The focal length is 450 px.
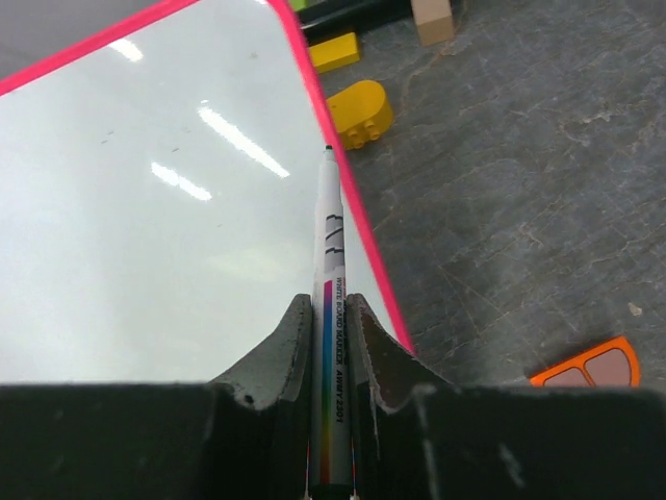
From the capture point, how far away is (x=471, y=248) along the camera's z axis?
0.353 m

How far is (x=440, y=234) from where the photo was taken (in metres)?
0.364

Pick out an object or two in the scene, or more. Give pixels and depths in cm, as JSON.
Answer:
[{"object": "seemingly uncapped marker", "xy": [329, 229], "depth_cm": 14.9}]

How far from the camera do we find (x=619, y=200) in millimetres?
324

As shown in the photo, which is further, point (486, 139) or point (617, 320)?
point (486, 139)

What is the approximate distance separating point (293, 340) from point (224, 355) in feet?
0.706

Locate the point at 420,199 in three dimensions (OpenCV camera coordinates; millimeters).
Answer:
(74, -42, 377)

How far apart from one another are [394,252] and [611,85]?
0.697ft

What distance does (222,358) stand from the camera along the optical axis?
0.994 feet

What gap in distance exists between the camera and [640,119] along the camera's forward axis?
0.334 metres

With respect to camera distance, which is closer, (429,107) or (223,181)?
(223,181)

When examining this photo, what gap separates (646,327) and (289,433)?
32.1 cm

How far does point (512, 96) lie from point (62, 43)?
510 millimetres

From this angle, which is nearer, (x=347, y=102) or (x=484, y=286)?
(x=484, y=286)

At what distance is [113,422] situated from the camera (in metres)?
0.033

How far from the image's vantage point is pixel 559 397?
0.112 feet

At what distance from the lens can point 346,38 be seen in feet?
1.414

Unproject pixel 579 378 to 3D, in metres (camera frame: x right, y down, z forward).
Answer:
(0.154, 0.081, 0.278)
